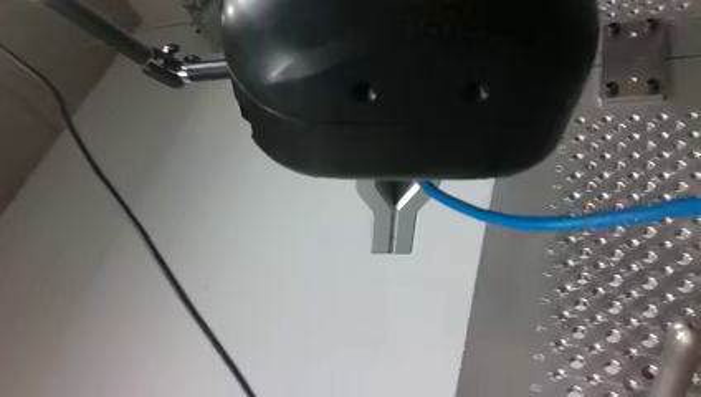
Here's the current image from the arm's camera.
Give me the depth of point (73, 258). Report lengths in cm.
Around 164.1cm.

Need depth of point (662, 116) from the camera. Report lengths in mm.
The camera is 405mm from point (662, 116).

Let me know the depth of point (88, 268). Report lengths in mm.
Looks like 1584mm.

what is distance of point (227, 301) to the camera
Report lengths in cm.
It's roughly 135.1cm from the lens.

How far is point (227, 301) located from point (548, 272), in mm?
I'd say 1119mm.

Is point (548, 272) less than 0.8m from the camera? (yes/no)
yes

